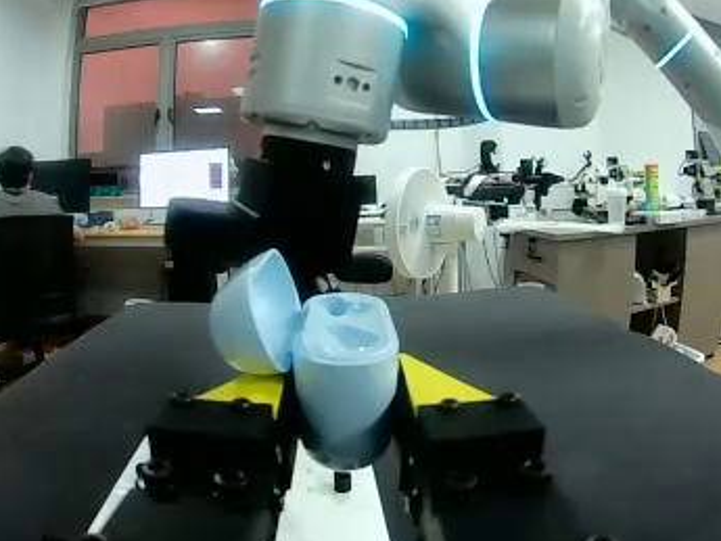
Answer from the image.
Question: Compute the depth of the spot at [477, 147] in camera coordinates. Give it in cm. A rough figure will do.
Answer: about 271 centimeters

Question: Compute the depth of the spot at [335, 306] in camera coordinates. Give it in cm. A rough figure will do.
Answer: about 12 centimeters

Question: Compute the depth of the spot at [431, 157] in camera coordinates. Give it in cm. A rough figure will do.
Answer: about 273 centimeters

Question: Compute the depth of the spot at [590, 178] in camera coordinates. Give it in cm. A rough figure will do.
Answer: about 227 centimeters

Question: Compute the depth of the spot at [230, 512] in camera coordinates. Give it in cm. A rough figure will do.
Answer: about 7 centimeters

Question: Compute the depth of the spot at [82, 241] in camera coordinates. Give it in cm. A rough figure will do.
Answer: about 184 centimeters

